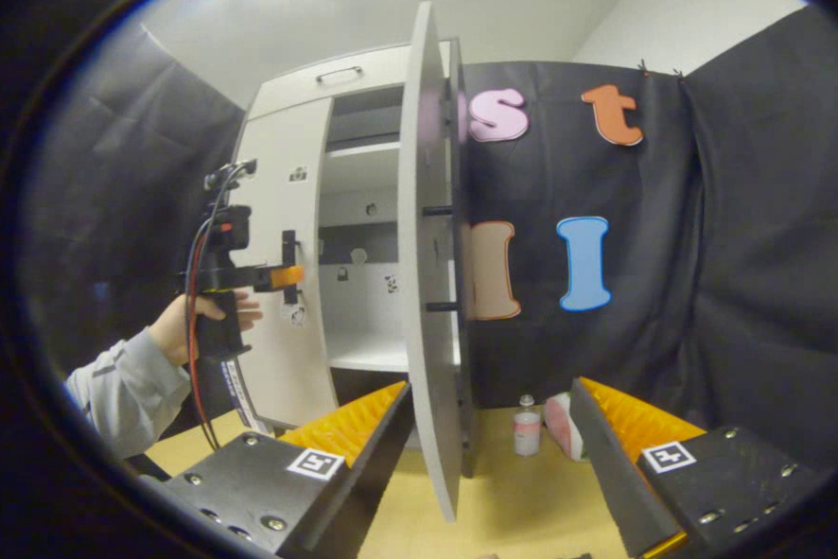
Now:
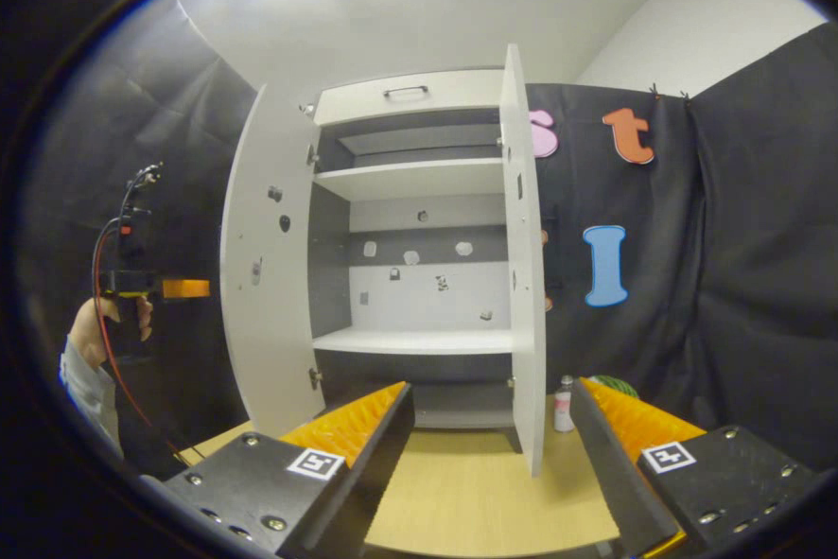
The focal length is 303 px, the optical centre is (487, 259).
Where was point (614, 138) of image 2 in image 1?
[595, 118]
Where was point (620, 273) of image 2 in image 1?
[602, 272]
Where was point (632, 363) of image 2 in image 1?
[616, 375]
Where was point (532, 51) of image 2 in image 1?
[518, 36]
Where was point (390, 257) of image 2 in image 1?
[336, 256]
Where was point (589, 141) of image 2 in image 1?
[565, 121]
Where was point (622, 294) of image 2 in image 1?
[605, 296]
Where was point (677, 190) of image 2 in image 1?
[670, 176]
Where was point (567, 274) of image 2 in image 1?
[539, 274]
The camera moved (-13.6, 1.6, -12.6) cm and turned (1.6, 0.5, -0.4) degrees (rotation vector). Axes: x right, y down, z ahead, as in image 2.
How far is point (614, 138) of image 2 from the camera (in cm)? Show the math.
Match in image 1: (595, 118)
Lens distortion: too large to triangulate
Depth by eye ≈ 107.8 cm
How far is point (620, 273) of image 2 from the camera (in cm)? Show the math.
Match in image 1: (602, 272)
Lens distortion: too large to triangulate
Depth by eye ≈ 106.4 cm
